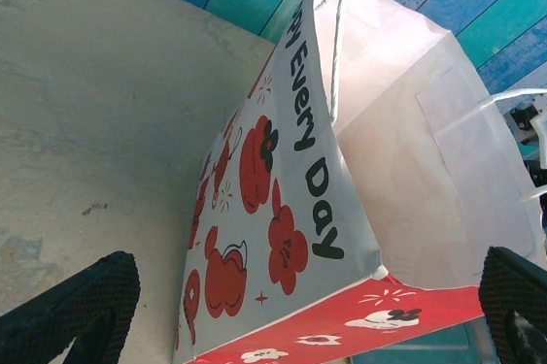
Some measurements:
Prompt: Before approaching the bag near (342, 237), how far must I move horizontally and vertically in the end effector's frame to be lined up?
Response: right 1.3 cm, down 2.5 cm

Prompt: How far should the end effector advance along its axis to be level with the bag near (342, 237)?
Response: 4.0 cm

